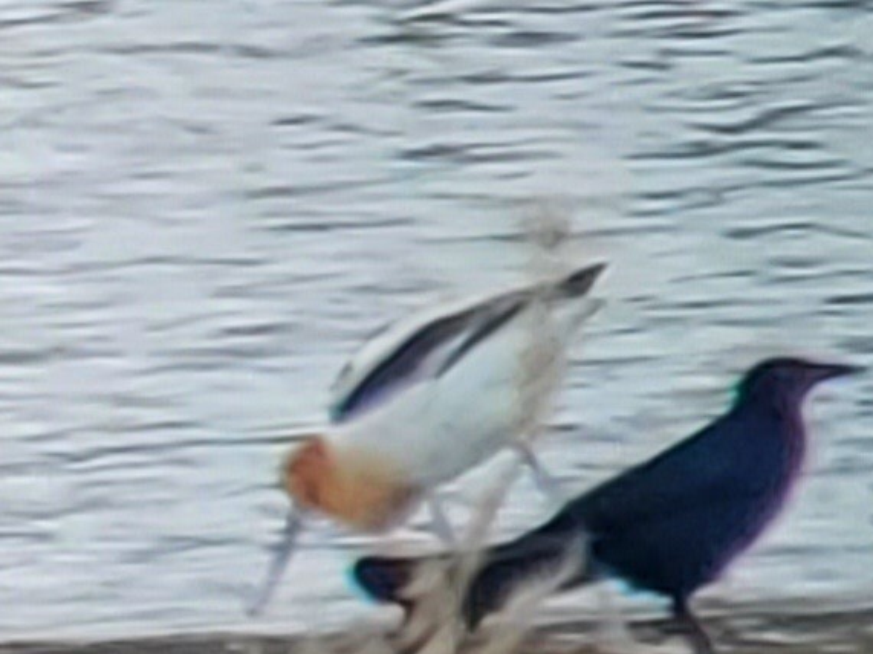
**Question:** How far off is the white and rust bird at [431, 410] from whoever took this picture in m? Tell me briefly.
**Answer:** 2.13 metres from the camera.

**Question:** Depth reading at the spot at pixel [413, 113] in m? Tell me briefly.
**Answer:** That's 2.10 metres.

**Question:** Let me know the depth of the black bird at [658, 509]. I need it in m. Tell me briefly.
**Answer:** I'd say 2.14 metres.

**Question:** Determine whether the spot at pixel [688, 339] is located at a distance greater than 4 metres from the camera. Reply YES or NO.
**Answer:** NO

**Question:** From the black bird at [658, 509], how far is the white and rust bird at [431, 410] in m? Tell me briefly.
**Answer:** My estimate is 0.18 metres.

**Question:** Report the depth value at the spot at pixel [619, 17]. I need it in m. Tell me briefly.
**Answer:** I'd say 2.10 metres.

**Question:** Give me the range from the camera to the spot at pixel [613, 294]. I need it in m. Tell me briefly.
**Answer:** 2.12 metres or so.

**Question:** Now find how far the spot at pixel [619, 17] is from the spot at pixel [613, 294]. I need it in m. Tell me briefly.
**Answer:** They're about 0.20 metres apart.

